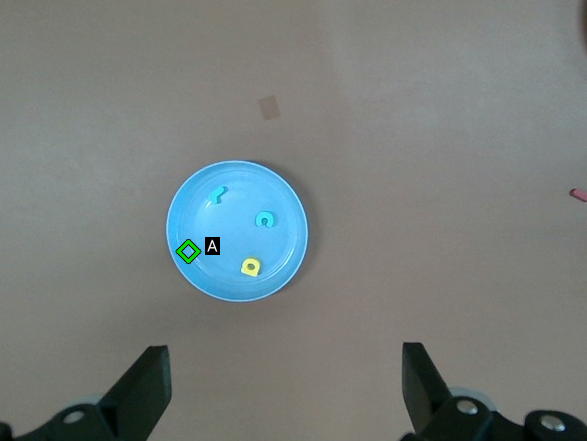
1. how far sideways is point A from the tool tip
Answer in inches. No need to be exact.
7in left
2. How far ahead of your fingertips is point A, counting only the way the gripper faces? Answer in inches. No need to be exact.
16in
